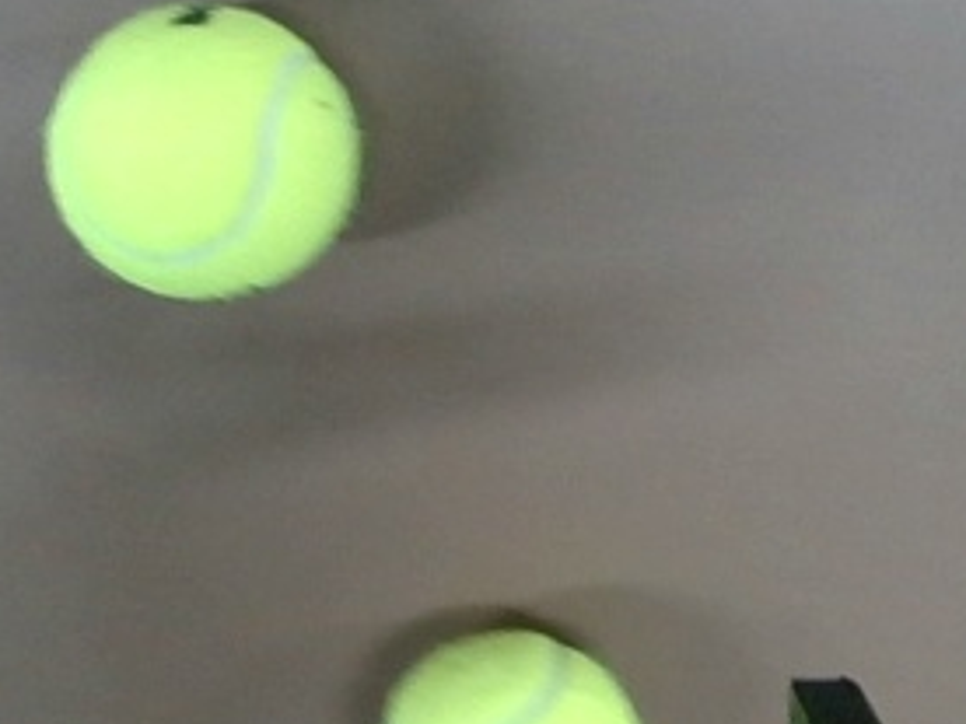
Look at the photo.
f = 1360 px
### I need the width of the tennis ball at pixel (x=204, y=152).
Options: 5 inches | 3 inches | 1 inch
3 inches

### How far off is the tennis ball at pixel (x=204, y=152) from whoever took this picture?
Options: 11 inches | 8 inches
11 inches

